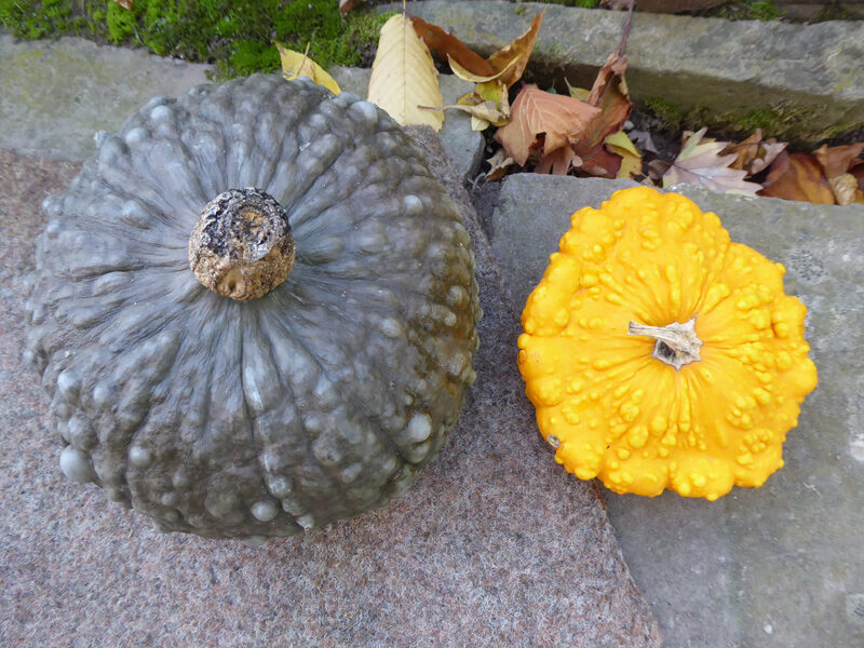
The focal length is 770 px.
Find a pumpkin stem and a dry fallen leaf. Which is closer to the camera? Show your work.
Pumpkin stem: pixel (242, 244), depth ≈ 35.4 cm
Dry fallen leaf: pixel (499, 73), depth ≈ 59.5 cm
Comparison: 35.4 < 59.5
Closer: pumpkin stem
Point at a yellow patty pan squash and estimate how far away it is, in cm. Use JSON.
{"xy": [663, 351], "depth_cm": 43.9}
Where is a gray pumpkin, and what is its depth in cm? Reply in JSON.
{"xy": [253, 358], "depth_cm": 38.1}
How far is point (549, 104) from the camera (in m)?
0.587
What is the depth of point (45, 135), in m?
0.598
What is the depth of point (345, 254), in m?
0.396
